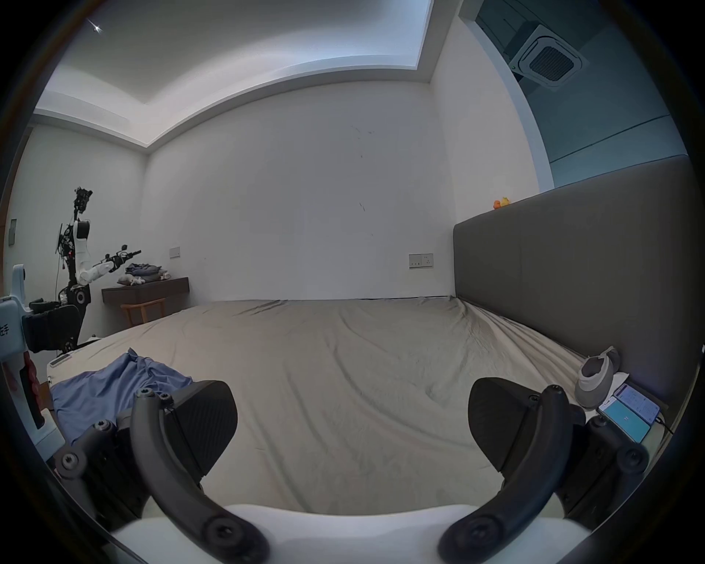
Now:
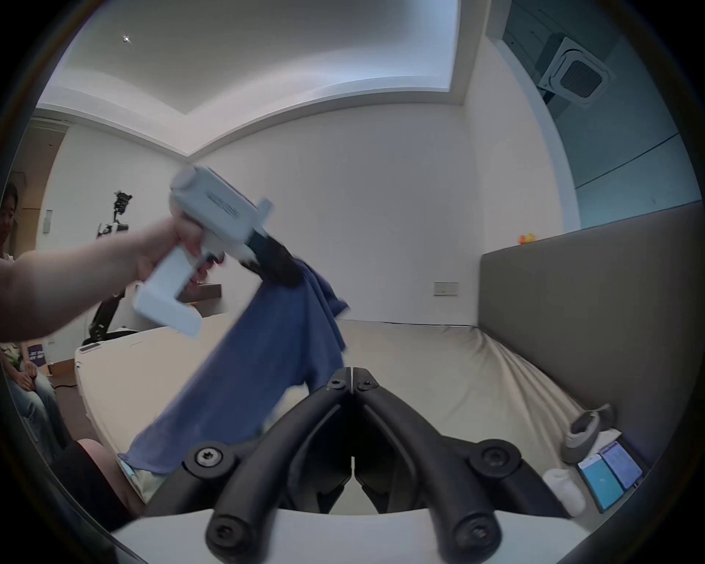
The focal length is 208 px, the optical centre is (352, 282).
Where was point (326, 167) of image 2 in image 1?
[291, 146]
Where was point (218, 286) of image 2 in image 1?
[185, 280]
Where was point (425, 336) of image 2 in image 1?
[406, 309]
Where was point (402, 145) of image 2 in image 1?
[370, 122]
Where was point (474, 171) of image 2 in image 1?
[443, 145]
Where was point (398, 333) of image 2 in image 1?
[378, 308]
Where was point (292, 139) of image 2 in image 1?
[255, 120]
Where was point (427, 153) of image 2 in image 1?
[395, 128]
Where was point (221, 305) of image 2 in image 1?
[190, 299]
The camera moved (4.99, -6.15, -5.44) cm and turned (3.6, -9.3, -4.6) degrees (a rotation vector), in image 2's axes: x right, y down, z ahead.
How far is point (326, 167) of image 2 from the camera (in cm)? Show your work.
Match in image 1: (291, 146)
Lens distortion: too large to triangulate
Depth ~ 153.1 cm
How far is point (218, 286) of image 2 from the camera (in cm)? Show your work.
Match in image 1: (185, 280)
Lens distortion: too large to triangulate
Depth ~ 180.1 cm
